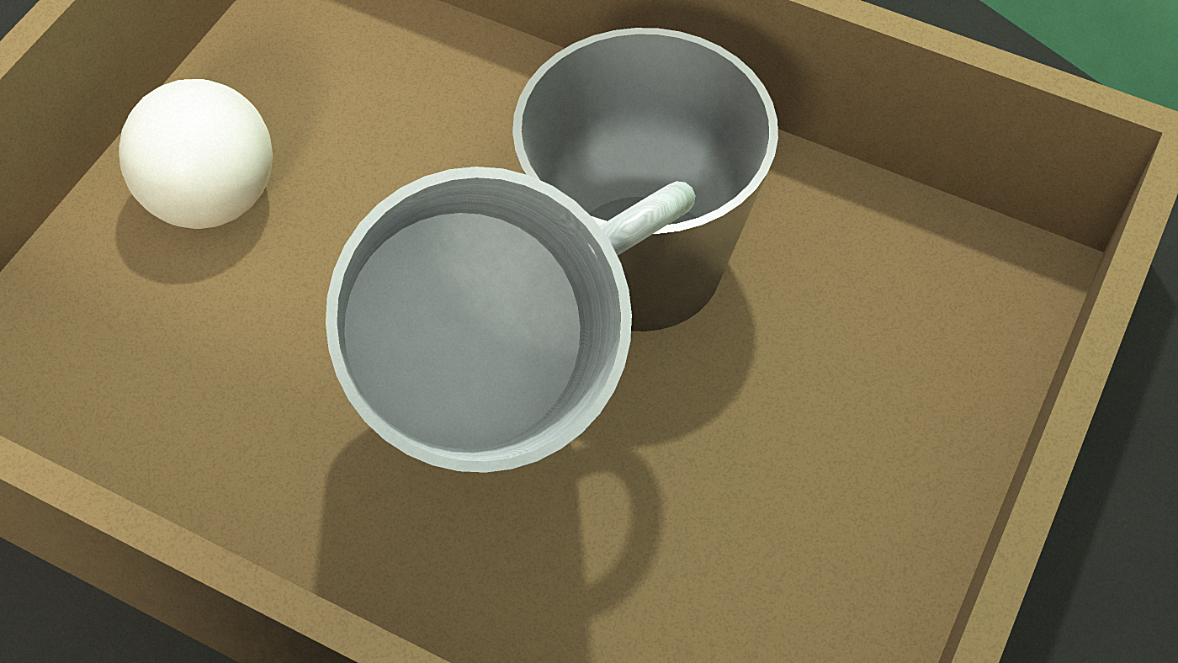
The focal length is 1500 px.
[request] open gripper how much for the ball at [195, 153]? Measure in centimeters. No need to be exact. Just the number.
[reply] 6
[request] What is the Euclidean distance between the mug at [485, 315] and the cup at [646, 140]? Measure in centimeters. No need to be exact. Just the number.
[reply] 11
[request] What's the depth of the mug at [485, 315] in this frame? Measure in centimeters. No need to be exact. Just the number.
[reply] 49
